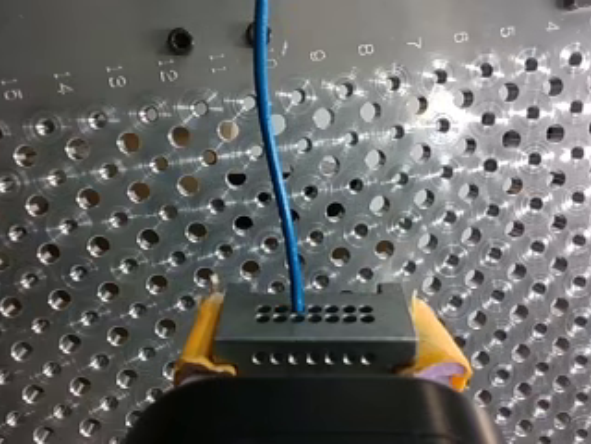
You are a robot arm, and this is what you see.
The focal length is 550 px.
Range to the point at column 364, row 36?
23 cm or so.
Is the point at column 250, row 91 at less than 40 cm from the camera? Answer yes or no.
Yes.
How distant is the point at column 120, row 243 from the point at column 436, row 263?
Looks like 14 cm.
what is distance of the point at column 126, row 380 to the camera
It's 25 cm away.
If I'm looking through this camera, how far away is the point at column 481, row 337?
Around 26 cm.
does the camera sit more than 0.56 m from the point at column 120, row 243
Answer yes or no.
No.
